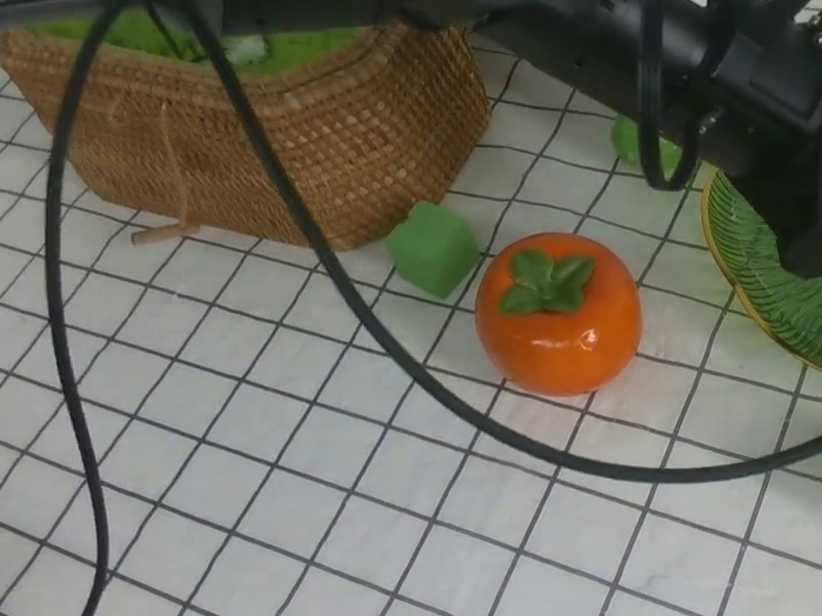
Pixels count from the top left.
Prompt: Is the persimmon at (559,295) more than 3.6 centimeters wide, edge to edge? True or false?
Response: True.

